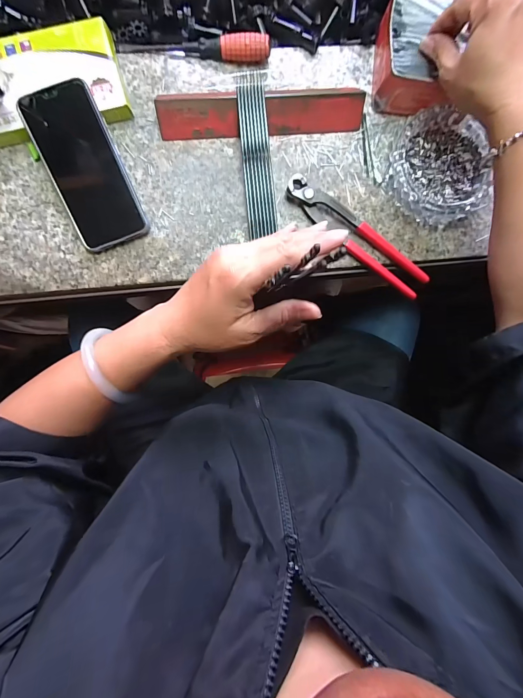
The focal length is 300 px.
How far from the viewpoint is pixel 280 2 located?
34.2cm

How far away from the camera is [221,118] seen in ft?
1.084

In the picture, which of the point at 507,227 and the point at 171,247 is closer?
the point at 507,227

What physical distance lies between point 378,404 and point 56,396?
30.8 cm

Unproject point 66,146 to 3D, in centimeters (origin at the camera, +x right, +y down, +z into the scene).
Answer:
(-20.5, -21.2, 31.1)

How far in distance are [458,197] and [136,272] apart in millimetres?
386

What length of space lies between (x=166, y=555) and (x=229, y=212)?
0.336 meters

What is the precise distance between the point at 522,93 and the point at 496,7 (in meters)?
0.068

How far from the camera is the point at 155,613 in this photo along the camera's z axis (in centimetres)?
16.9

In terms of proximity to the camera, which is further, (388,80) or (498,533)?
(388,80)

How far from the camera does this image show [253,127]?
0.321 m

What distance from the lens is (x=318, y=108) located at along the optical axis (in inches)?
13.26

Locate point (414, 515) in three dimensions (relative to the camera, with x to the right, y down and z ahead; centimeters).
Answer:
(10.1, 11.0, 19.6)

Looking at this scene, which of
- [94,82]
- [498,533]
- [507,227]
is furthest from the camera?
[94,82]

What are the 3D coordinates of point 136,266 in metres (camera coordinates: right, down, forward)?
(-0.144, -0.096, 0.343)

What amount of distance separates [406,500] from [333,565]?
6.5 centimetres

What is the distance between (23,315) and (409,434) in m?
0.808

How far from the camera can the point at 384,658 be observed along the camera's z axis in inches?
5.66

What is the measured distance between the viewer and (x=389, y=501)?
0.206m

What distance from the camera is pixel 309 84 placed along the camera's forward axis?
1.156ft

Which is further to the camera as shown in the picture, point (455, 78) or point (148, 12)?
point (148, 12)

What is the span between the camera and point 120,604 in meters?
0.170

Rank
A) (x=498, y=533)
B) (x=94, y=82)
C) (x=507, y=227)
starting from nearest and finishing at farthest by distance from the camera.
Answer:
(x=498, y=533), (x=507, y=227), (x=94, y=82)
